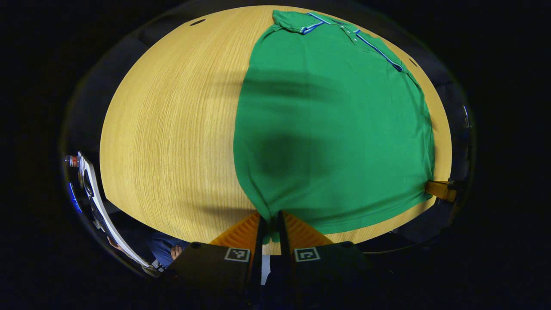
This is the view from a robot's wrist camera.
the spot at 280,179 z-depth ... 13.6 centimeters
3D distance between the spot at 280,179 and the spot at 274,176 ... 0.7 centimeters
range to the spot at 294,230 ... 10.0 centimeters
